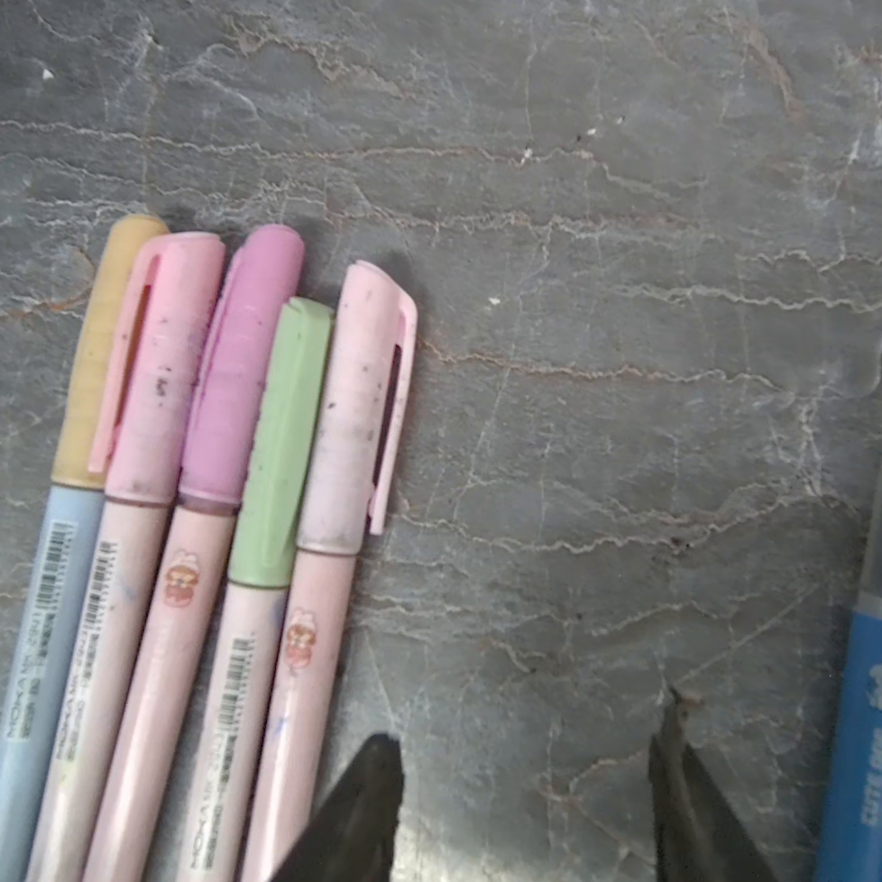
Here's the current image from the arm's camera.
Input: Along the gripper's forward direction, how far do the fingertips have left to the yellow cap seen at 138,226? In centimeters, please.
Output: Moving straight along its axis, the tool tip reaches the level of the yellow cap seen at 138,226 after 8.0cm.
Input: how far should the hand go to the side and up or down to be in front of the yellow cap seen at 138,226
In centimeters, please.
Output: You point straight at the yellow cap seen at 138,226 after moving 8.6cm to the left and 6.4cm up.
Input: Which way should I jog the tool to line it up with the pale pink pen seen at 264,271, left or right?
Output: Relative to the end effector, the pale pink pen seen at 264,271 falls on the left.
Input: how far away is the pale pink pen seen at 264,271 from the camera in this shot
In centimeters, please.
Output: As far as I can tell, the pale pink pen seen at 264,271 is 13.6cm from the camera.
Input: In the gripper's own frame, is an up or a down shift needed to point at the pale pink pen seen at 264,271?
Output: In gripper coordinates, the vertical direction toward the pale pink pen seen at 264,271 is up.
